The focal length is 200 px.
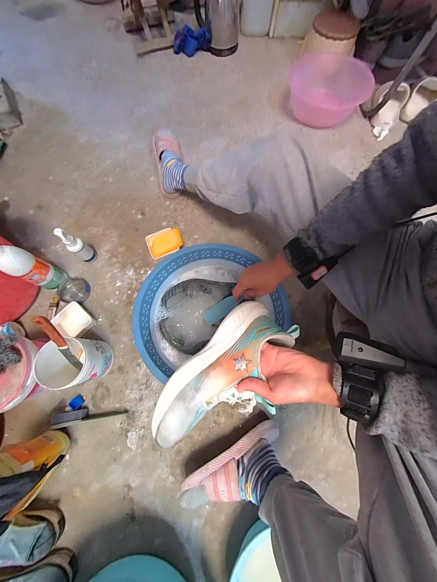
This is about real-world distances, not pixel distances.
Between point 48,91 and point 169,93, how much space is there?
60.5 centimetres

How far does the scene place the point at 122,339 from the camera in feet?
1.88

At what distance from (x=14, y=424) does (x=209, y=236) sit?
739 mm

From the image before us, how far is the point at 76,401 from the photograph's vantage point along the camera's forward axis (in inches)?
20.45

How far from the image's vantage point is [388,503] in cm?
19.8

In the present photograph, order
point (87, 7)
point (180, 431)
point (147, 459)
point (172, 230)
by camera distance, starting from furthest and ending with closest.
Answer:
point (87, 7), point (172, 230), point (147, 459), point (180, 431)

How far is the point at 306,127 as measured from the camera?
82.3 centimetres

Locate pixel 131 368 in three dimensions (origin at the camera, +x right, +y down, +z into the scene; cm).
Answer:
(-23.8, 21.3, 55.2)

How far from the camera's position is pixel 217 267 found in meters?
0.57

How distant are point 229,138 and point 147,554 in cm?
124.9

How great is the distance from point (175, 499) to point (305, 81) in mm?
1438

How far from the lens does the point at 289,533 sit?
27.1cm

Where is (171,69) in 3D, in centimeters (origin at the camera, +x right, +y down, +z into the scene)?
(-21.3, -100.6, 91.1)

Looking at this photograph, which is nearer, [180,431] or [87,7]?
[180,431]

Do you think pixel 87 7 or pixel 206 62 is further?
pixel 87 7

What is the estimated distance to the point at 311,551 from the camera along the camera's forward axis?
230mm

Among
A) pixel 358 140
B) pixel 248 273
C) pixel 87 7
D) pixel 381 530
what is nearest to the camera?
pixel 381 530

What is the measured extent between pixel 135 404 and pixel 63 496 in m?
0.24

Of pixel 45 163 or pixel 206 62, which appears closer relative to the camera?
pixel 45 163

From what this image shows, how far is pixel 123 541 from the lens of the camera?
0.44 m

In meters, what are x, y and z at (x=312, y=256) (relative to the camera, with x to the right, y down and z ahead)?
(0.157, -0.058, 0.337)

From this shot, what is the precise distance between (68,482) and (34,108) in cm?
143.8

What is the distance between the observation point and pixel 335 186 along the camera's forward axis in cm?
36.7
